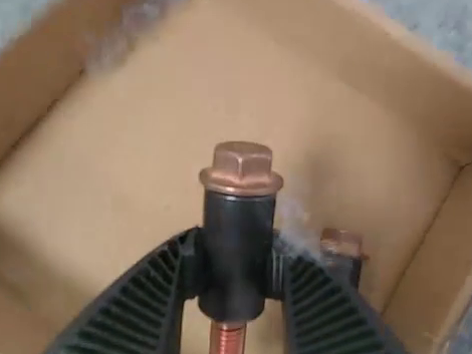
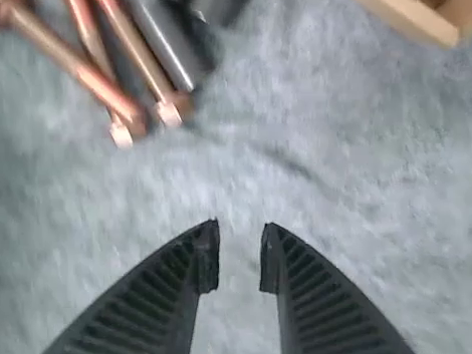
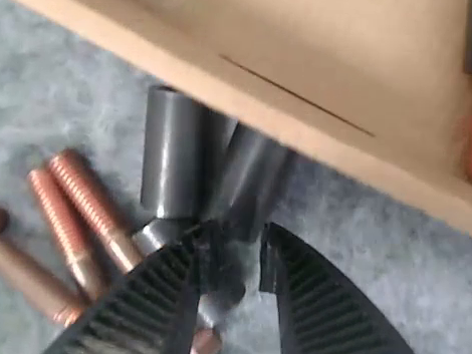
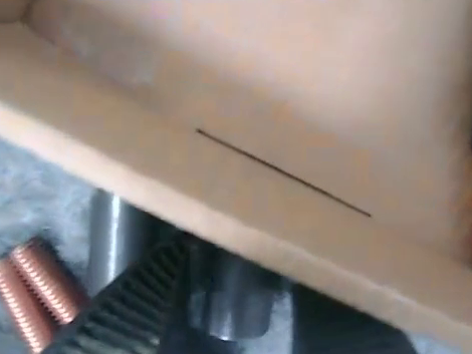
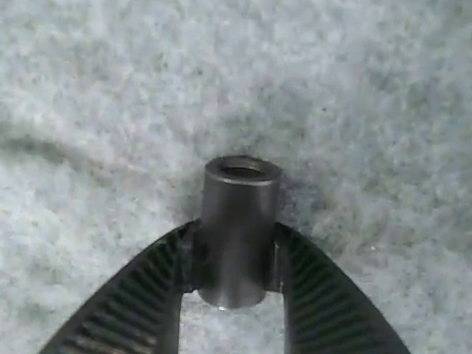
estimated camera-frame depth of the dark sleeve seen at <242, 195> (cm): 11
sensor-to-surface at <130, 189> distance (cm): 13
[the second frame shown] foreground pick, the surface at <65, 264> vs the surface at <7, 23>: surface at <7, 23>
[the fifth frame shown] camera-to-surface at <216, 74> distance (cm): 11
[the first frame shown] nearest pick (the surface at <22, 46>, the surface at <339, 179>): surface at <22, 46>
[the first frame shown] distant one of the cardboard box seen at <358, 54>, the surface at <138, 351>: cardboard box seen at <358, 54>
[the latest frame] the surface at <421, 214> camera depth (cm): 12
